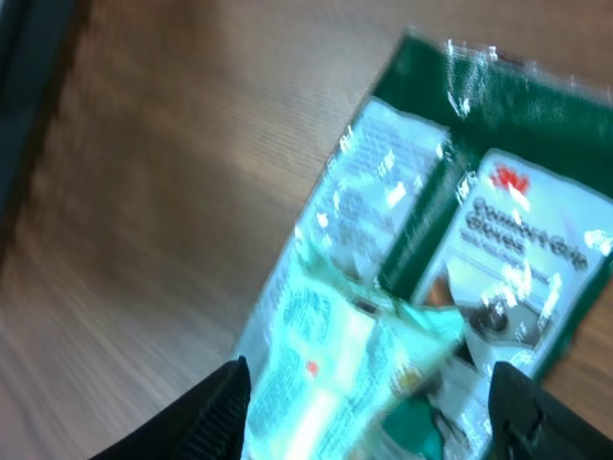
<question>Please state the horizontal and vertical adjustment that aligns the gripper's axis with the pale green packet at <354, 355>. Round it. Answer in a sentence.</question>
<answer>The in-plane displacement from the gripper axis to the pale green packet at <354, 355> amounts to 1 centimetre to the left and 4 centimetres down.</answer>
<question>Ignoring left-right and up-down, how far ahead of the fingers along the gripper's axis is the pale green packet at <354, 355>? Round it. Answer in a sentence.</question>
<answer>The along-axis distance from the fingertips to the pale green packet at <354, 355> works out to 5 centimetres.</answer>
